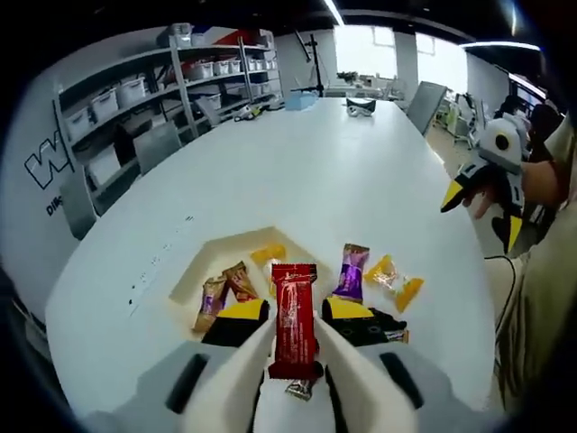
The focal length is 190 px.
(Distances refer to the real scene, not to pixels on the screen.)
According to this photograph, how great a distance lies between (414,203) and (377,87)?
11.006ft

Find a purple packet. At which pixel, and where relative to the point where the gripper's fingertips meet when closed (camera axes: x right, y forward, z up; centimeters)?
(351, 271), offset (7.6, 10.0, -1.9)

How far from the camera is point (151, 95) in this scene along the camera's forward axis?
1.225 meters

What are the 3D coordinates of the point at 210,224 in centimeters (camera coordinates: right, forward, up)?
(-16.3, 35.4, -1.5)

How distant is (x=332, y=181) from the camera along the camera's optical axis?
40.6 cm

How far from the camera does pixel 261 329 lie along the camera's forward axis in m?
0.075

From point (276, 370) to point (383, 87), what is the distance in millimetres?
3875

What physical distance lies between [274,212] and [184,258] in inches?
7.43

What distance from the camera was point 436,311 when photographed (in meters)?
0.169

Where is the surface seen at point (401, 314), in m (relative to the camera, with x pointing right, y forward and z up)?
(0.133, 0.182, -0.119)

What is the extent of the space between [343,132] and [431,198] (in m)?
0.448

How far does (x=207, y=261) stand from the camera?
0.871 feet

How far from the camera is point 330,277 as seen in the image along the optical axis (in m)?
0.240

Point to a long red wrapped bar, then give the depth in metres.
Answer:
[294, 317], 0.114 metres

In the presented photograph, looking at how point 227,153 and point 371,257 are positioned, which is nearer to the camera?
point 371,257

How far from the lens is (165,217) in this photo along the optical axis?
397 mm

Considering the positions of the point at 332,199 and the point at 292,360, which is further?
the point at 332,199

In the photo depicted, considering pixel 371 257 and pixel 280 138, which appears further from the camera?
pixel 280 138

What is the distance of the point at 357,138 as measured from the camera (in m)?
0.595
